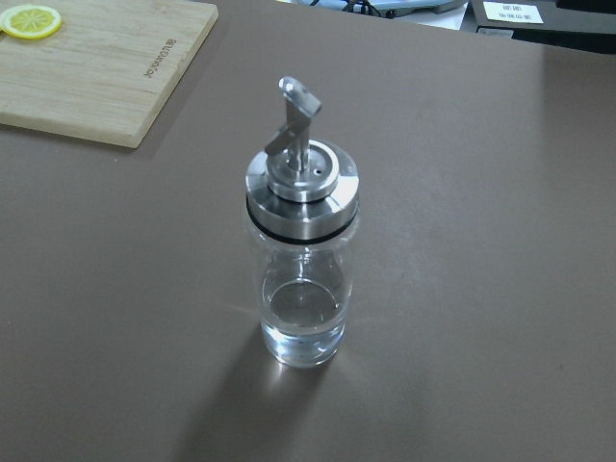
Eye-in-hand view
### Estimate how far the spot at (235, 372) lies from the spot at (115, 310) in the physical scene.
a: 10.5 cm
b: 36.7 cm
c: 19.6 cm
a

### Does the spot at (370, 264) appear closer to the camera than the spot at (298, 285) in this picture?
a: Yes
b: No
b

### Out of the spot at (235, 372) and the spot at (134, 230), which one is the farther away?
a: the spot at (235, 372)
b: the spot at (134, 230)
b

